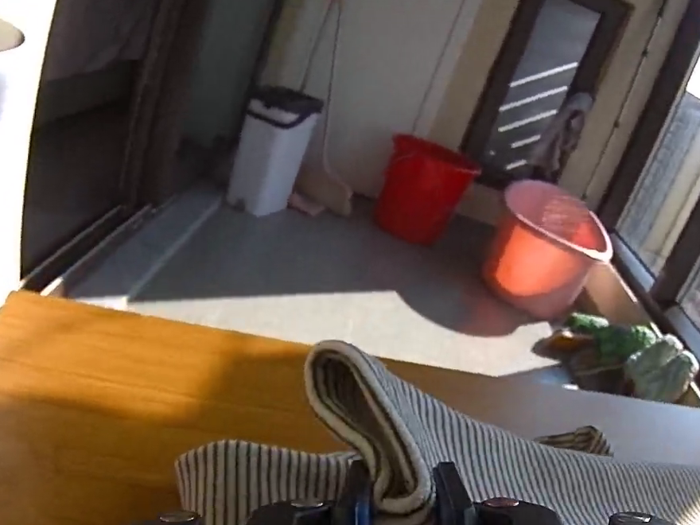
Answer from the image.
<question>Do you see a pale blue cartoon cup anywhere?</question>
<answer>no</answer>
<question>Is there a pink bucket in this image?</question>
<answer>yes</answer>
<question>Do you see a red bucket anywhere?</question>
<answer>yes</answer>
